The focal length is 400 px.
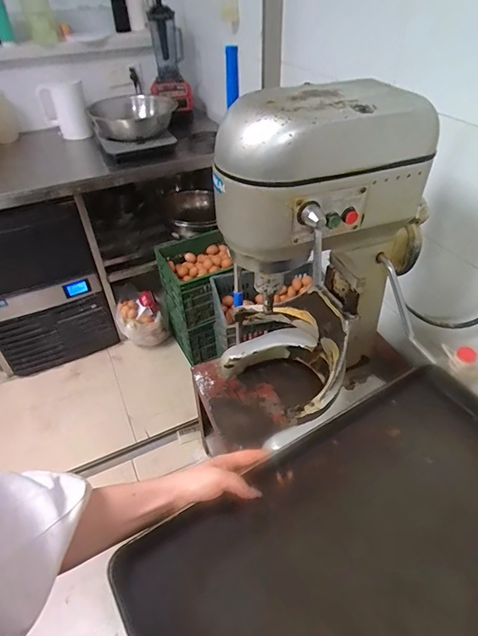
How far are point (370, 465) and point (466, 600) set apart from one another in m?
0.180

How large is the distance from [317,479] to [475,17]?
105.7 centimetres

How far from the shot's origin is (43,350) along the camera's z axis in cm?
180.1

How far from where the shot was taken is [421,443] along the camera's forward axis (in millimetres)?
612

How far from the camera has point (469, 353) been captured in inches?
37.97

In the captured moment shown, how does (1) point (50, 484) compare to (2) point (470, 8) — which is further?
(2) point (470, 8)

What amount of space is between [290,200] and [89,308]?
1366 millimetres

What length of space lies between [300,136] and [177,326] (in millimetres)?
1372

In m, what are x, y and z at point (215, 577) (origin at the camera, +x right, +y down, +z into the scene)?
(-0.027, 0.293, 0.455)

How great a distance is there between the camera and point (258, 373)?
125.6 cm

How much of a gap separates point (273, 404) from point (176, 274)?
75.5 cm

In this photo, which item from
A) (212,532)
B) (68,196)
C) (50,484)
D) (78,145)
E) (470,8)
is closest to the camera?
(50,484)

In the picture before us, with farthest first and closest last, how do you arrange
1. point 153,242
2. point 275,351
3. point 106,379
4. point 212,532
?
1. point 153,242
2. point 106,379
3. point 275,351
4. point 212,532

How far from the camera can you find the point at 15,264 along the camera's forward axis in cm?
147.3

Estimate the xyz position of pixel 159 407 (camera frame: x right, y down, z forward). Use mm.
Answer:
(-346, 389, 1741)

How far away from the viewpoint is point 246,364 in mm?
1247

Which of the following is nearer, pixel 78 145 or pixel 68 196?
pixel 68 196

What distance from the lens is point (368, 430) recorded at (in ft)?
2.036

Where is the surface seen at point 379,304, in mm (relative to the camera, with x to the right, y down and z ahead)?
(346, -35, 972)

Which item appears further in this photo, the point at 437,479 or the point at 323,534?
the point at 437,479

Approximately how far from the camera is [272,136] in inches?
23.51

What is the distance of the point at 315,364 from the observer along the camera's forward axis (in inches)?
47.96

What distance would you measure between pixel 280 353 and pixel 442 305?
1.599ft
